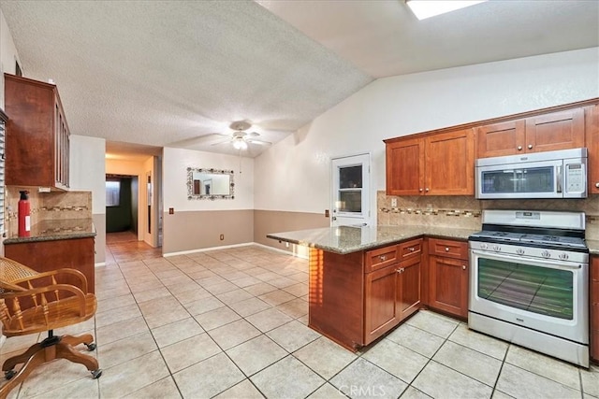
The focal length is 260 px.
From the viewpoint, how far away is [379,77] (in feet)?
12.6

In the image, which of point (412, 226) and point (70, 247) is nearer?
point (70, 247)

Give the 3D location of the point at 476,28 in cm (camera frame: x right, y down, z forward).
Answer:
(158, -153, 235)

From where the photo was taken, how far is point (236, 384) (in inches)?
70.1

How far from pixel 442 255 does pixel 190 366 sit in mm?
2518

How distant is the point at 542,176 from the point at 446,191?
2.65ft

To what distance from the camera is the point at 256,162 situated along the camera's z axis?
21.9 ft

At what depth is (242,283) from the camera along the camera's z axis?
3848 millimetres

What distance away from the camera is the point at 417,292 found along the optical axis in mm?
2820

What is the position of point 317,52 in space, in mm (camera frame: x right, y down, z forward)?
(215, -1735, 3105)

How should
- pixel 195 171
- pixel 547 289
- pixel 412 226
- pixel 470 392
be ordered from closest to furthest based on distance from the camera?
pixel 470 392 < pixel 547 289 < pixel 412 226 < pixel 195 171

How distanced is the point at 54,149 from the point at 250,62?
2.15 m

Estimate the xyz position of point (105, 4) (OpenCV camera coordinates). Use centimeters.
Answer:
(-164, -165, 222)

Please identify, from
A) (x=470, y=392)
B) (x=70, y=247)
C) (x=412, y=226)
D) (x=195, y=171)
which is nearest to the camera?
(x=470, y=392)

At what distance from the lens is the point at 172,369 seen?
1935 mm

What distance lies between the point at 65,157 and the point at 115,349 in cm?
258

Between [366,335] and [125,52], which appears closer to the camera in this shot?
[366,335]

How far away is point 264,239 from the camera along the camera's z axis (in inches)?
254

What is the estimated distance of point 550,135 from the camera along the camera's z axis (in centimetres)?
234

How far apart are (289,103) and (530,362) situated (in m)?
4.08

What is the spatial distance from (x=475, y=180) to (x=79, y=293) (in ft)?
11.7

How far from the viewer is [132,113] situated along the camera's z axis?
4012 mm
